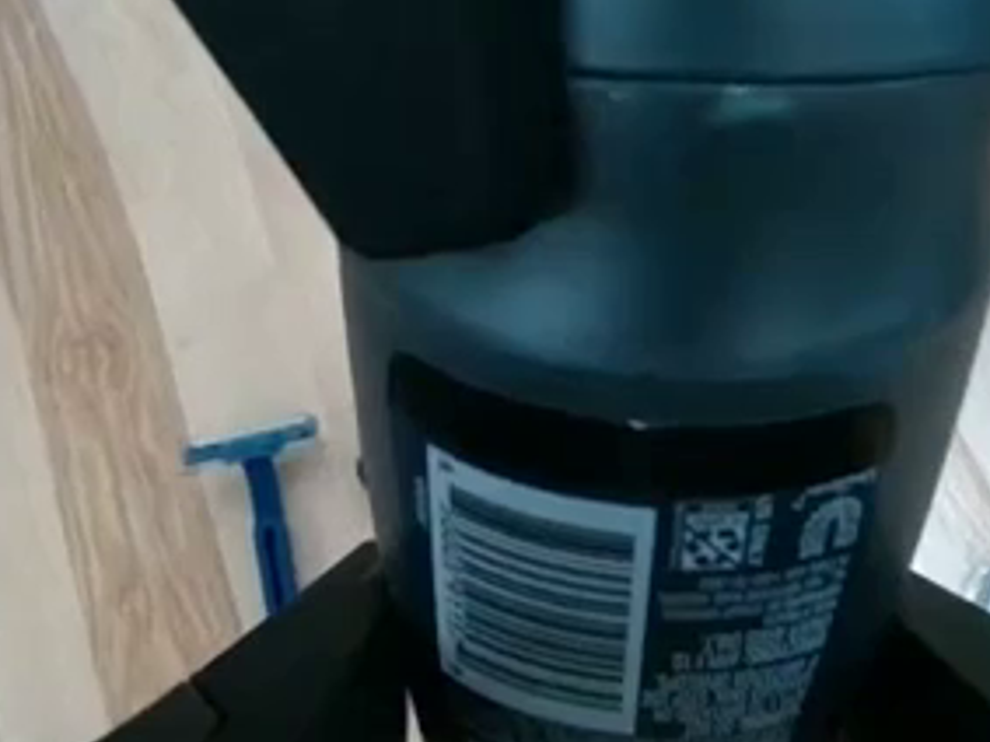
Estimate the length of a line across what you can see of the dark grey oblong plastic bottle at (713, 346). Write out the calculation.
Real span: about 3.6 cm
Edge pixels: (403, 259), (952, 413)
Span in pixels = sqrt((952 - 403)^2 + (413 - 259)^2) = 570 px
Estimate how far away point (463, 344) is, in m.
0.07
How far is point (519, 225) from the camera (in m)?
0.06
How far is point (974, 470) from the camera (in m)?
0.33
